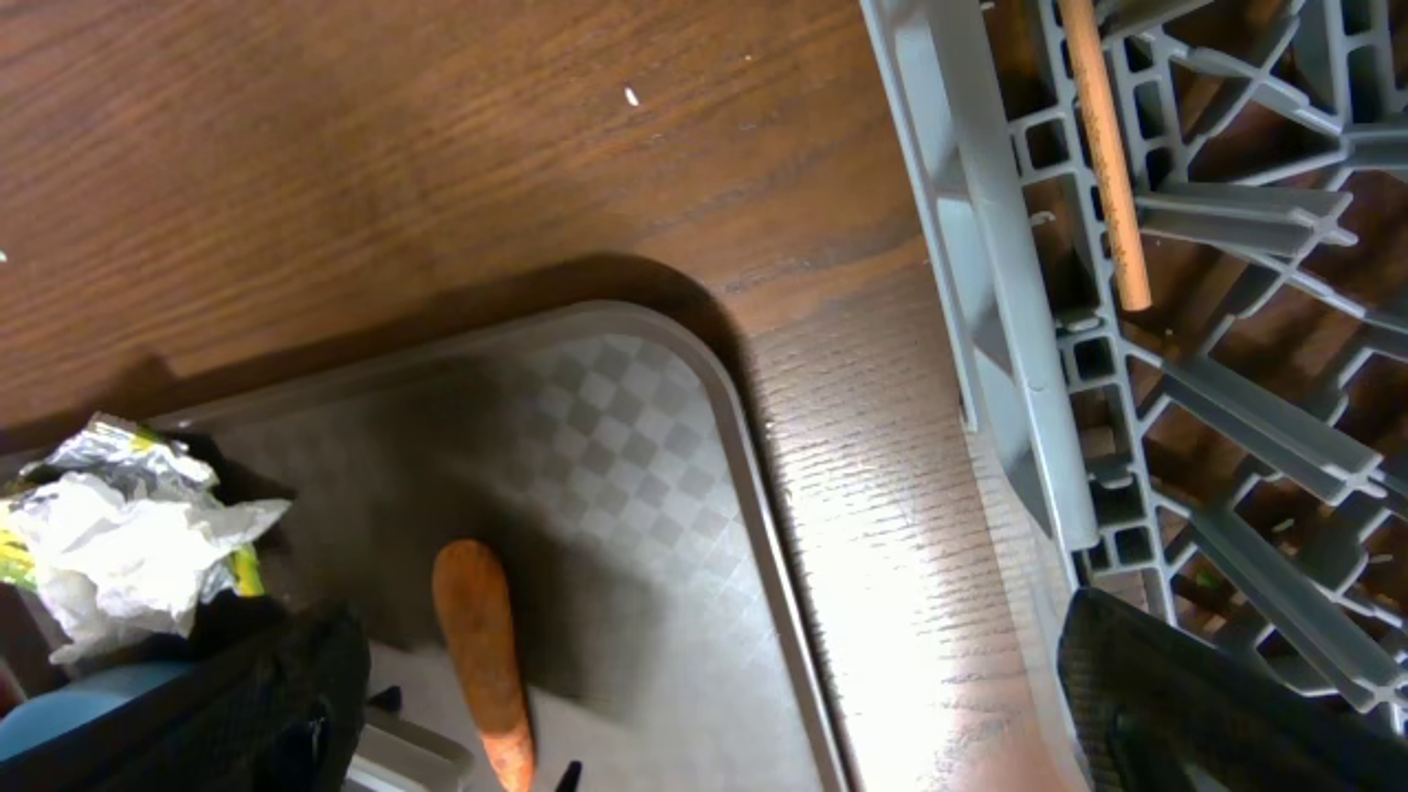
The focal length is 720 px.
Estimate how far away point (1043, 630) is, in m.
0.268
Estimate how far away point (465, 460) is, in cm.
29.2
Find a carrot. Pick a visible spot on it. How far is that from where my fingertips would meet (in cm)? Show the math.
Where the fingertips would meet: at (696, 655), depth ≈ 9.5 cm
Carrot: at (467, 581), depth ≈ 28.3 cm
Forward = object depth − fingertip depth = 28.3 − 9.5 = 18.8 cm
Right of the fingertips ≈ -9.1 cm
Down from the fingertips ≈ 4.0 cm
Total distance = √(forward² + right² + down²) = √(18.8² + (-9.1)² + 4.0²) = 21.3 cm
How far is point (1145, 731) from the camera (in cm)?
8.0
